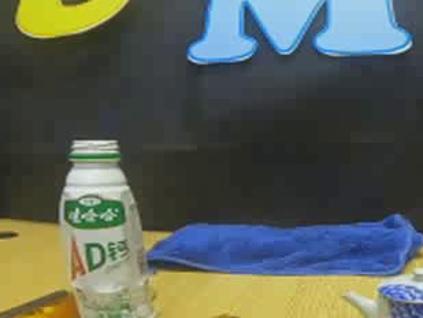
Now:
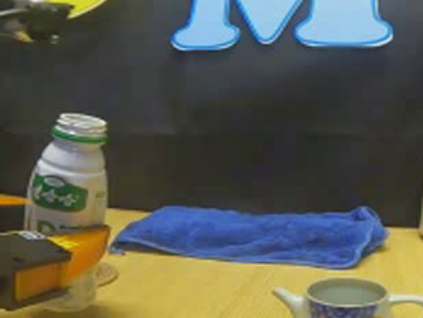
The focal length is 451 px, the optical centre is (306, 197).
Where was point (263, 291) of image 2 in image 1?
[317, 301]
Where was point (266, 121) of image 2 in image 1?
[288, 133]
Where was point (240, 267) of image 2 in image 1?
[283, 281]
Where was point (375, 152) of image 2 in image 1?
[398, 161]
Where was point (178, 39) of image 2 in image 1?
[194, 52]
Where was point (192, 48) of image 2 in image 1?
[209, 61]
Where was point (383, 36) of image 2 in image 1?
[402, 43]
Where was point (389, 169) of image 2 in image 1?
[412, 177]
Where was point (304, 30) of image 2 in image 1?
[323, 40]
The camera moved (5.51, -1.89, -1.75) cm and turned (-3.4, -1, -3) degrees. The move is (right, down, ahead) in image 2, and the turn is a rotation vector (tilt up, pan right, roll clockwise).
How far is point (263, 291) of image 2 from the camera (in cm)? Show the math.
Same point in image 1: (317, 301)
Lens distortion: too large to triangulate
Depth: about 44.7 cm
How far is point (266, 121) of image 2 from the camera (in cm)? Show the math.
Same point in image 1: (288, 133)
Lens distortion: too large to triangulate
Depth: about 70.4 cm
